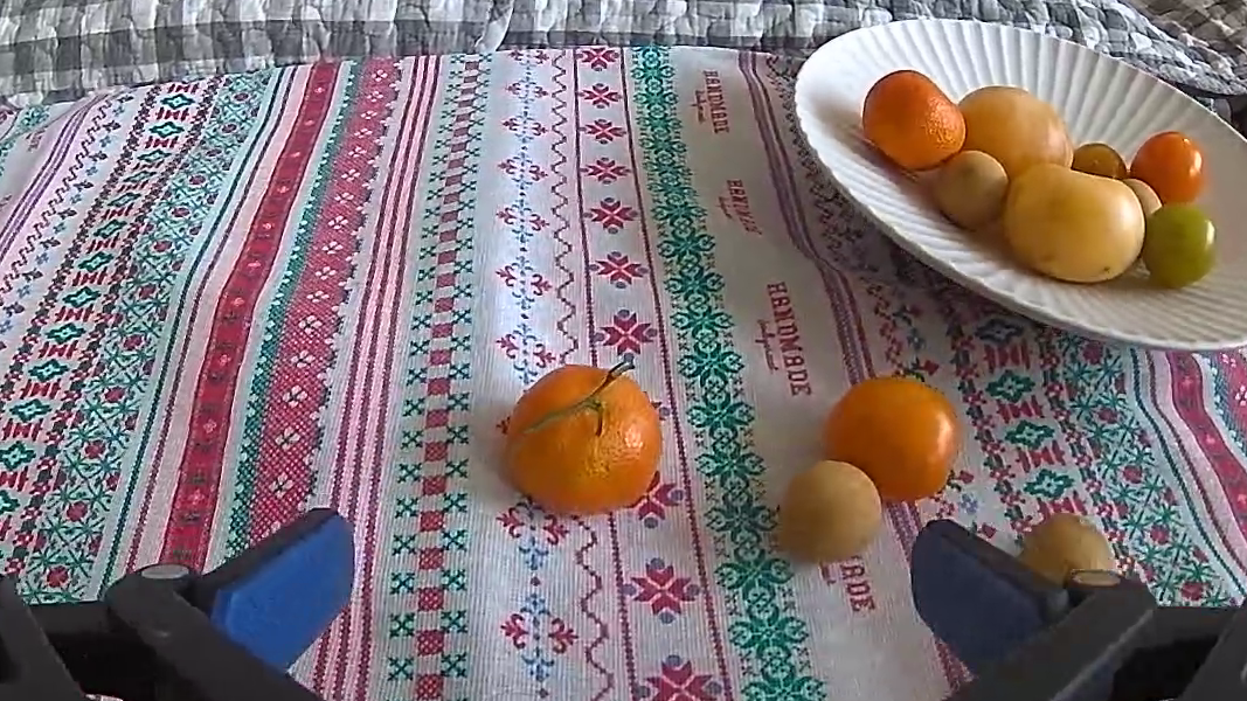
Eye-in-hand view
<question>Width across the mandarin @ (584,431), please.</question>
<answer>38 mm</answer>
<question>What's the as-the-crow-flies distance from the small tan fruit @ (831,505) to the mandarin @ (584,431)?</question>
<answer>62 mm</answer>
